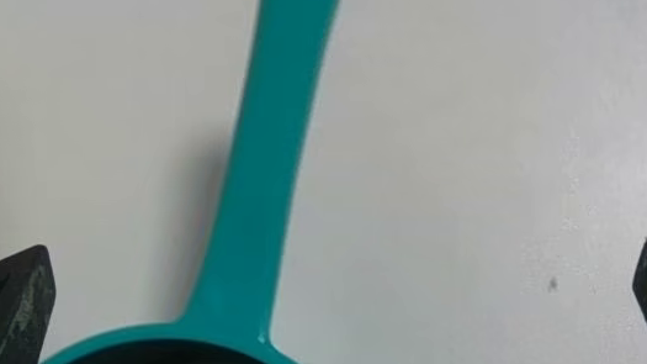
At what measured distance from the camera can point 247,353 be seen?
0.188 meters

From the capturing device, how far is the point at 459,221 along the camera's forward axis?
10.04 inches

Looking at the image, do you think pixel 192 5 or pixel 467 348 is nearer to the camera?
pixel 467 348

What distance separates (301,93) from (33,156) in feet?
0.412

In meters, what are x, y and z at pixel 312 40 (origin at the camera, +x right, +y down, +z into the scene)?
(-0.003, -0.033, 0.196)

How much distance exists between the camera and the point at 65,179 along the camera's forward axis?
272 mm

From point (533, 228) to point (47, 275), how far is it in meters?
0.173

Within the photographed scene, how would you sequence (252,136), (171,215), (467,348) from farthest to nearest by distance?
(171,215)
(467,348)
(252,136)

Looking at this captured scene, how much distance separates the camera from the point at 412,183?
0.260m

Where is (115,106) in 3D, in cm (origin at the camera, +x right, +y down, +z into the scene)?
(-7.2, -2.5, 27.8)

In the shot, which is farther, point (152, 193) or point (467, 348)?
point (152, 193)

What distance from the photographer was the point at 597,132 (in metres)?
0.259

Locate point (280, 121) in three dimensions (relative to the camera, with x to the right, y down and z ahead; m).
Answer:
(-0.011, -0.014, 0.195)

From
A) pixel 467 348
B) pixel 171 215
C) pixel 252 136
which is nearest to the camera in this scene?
pixel 252 136

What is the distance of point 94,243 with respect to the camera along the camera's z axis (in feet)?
0.869

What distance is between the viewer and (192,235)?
26.2cm

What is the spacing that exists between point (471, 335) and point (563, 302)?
30mm

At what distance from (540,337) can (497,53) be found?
93mm

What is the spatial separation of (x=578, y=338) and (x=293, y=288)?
0.292 ft

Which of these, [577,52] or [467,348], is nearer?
[467,348]

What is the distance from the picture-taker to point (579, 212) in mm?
252

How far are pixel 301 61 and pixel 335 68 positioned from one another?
0.079m

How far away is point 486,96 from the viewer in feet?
0.870
